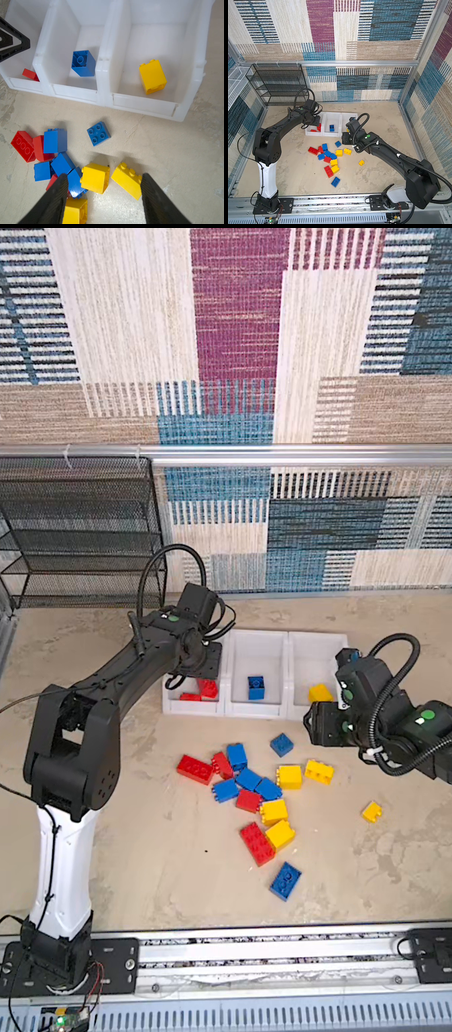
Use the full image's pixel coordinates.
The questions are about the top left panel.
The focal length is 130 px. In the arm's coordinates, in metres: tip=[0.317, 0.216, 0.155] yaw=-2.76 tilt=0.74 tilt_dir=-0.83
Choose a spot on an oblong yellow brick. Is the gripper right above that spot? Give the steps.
Oblong yellow brick: at (127, 180)
Going straight down, the gripper lands at: (128, 157)
Offset right in the picture ≈ 0.002 m
Offset up in the picture ≈ -0.028 m
Picture right, in the arm's axes = (cos(yaw), sin(yaw)) = (cos(-2.76), sin(-2.76)) = (-0.928, -0.372)
Picture up, in the arm's axes = (-sin(yaw), cos(yaw)) = (0.372, -0.928)
Move = offset right × picture right + offset up × picture up = 0.002 × (-0.928, -0.372) + (-0.028) × (0.372, -0.928) = (-0.012, 0.025) m
Goal = tip + move = (0.317, 0.216) + (-0.012, 0.025) = (0.305, 0.241) m
Length of the move = √((-0.012)² + 0.025²) = 0.028 m
Lined up (within 0.02 m)? 0.028 ≥ 0.02, so no
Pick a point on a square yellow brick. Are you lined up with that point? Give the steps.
Square yellow brick: at (94, 177)
Going straight down, the gripper lands at: (128, 157)
Offset right in the picture ≈ -0.052 m
Offset up in the picture ≈ -0.028 m
Picture right, in the arm's axes = (cos(yaw), sin(yaw)) = (cos(-2.76), sin(-2.76)) = (-0.928, -0.372)
Picture up, in the arm's axes = (-sin(yaw), cos(yaw)) = (0.372, -0.928)
Move = offset right × picture right + offset up × picture up = -0.052 × (-0.928, -0.372) + (-0.028) × (0.372, -0.928) = (0.038, 0.045) m
Goal = tip + move = (0.317, 0.216) + (0.038, 0.045) = (0.355, 0.261) m
Length of the move = √(0.038² + 0.045²) = 0.059 m
Lined up (within 0.02 m)? 0.059 ≥ 0.02, so no
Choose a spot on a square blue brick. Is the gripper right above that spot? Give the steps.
Square blue brick: at (98, 133)
Going straight down, the gripper lands at: (128, 157)
Offset right in the picture ≈ -0.050 m
Offset up in the picture ≈ 0.040 m
Picture right, in the arm's axes = (cos(yaw), sin(yaw)) = (cos(-2.76), sin(-2.76)) = (-0.928, -0.372)
Picture up, in the arm's axes = (-sin(yaw), cos(yaw)) = (0.372, -0.928)
Move = offset right × picture right + offset up × picture up = -0.050 × (-0.928, -0.372) + 0.040 × (0.372, -0.928) = (0.061, -0.019) m
Goal = tip + move = (0.317, 0.216) + (0.061, -0.019) = (0.378, 0.197) m
Length of the move = √(0.061² + (-0.019)²) = 0.064 m
Lined up (within 0.02 m)? 0.064 ≥ 0.02, so no
